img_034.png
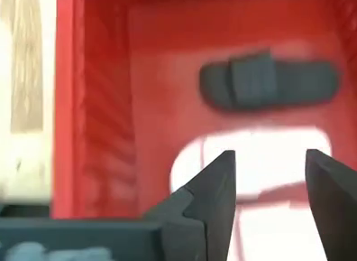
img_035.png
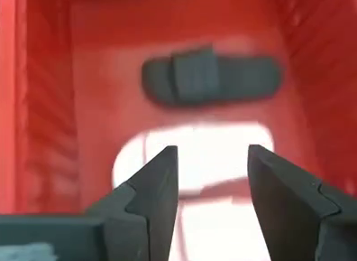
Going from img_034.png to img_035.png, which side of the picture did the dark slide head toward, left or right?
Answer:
left
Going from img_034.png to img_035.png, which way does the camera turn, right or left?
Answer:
right
